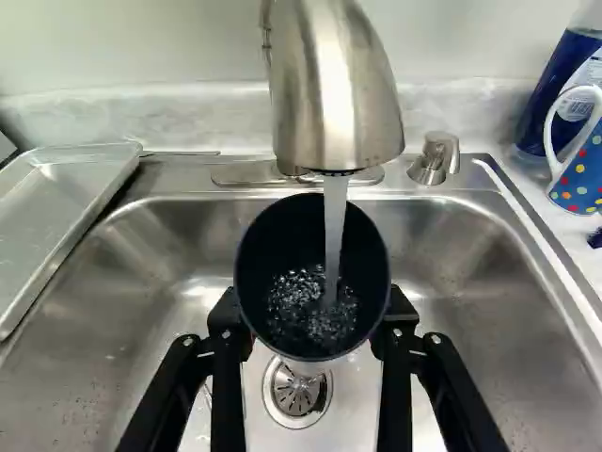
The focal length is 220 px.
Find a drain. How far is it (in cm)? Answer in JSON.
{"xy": [295, 399], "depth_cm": 35.0}
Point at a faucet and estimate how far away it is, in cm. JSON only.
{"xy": [337, 124], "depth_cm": 7.7}
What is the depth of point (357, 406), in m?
0.336
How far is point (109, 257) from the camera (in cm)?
30.4
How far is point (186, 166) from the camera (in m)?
0.363
